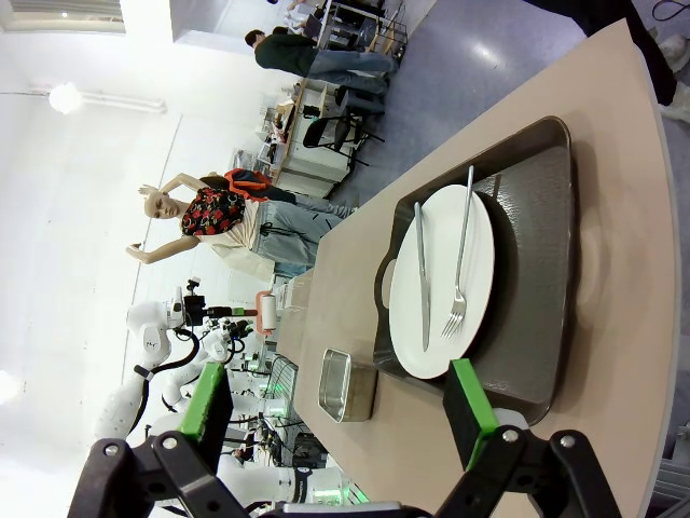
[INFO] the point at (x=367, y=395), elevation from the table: 0.02 meters.
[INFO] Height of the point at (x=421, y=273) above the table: 0.02 meters.
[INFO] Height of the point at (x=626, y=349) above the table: 0.00 meters.
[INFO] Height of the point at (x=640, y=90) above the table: 0.00 meters.
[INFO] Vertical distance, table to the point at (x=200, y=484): 0.28 meters.
